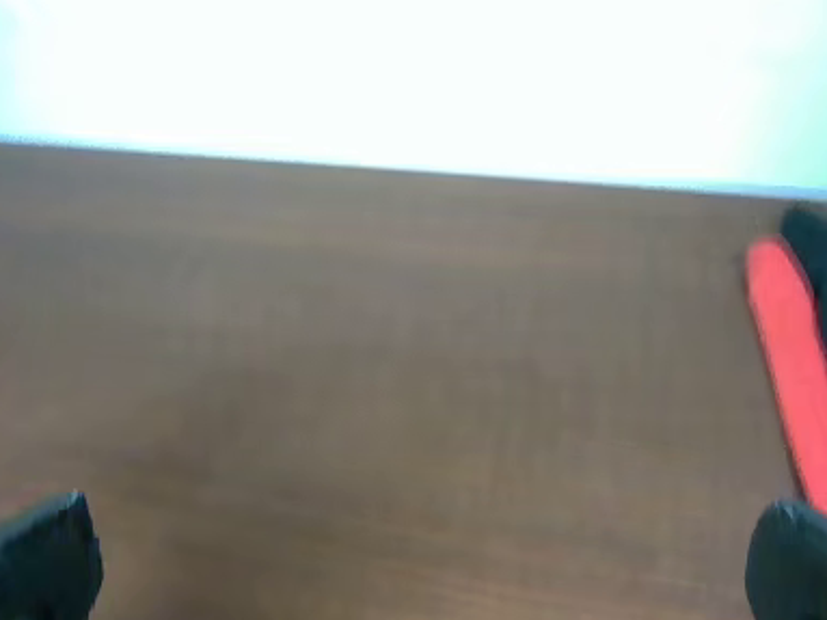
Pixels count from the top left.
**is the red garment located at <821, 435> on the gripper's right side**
yep

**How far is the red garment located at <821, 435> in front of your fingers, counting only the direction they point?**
approx. 10.5 in

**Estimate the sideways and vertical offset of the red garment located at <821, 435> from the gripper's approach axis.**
9.2 in right and 7.4 in down

